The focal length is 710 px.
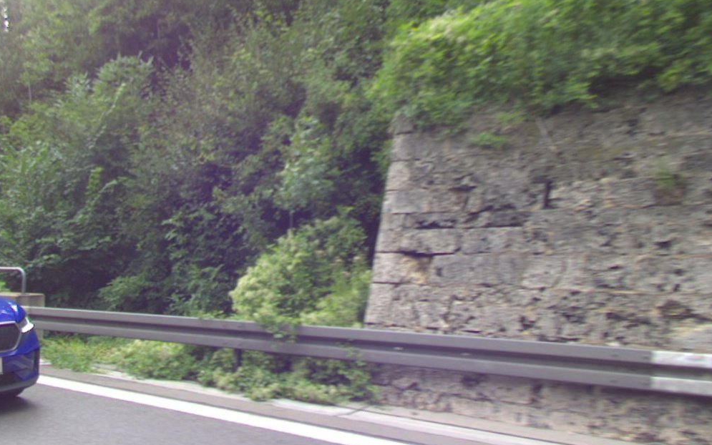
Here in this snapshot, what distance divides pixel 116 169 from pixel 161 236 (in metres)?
2.76

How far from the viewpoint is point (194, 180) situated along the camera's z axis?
528 inches

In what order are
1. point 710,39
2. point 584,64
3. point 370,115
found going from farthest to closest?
1. point 370,115
2. point 584,64
3. point 710,39

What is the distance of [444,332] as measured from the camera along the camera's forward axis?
6832mm

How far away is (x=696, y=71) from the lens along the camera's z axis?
6561 millimetres

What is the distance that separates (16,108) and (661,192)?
90.2 ft

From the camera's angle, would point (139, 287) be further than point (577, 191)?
Yes

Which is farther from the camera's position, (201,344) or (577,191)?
(201,344)

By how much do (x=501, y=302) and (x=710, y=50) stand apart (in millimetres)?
2687

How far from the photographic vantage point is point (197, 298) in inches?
471

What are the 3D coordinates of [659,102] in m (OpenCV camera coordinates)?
(2.59, -1.01, 6.71)

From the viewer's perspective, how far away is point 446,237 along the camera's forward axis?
7.26 meters

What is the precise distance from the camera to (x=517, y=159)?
7204mm

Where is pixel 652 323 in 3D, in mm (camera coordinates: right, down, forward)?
(2290, 773, 6007)

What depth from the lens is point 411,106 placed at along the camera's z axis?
882 centimetres

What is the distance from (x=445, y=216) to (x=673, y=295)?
2157 mm

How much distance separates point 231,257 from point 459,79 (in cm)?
631

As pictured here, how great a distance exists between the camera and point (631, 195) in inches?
256

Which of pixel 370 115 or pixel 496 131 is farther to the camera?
pixel 370 115

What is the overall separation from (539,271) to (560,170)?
0.97 metres

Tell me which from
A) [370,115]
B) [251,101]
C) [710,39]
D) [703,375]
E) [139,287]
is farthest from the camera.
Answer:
[139,287]

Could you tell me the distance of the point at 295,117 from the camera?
12249mm

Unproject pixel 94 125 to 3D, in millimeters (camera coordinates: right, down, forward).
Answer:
(-6141, -2225, 16138)
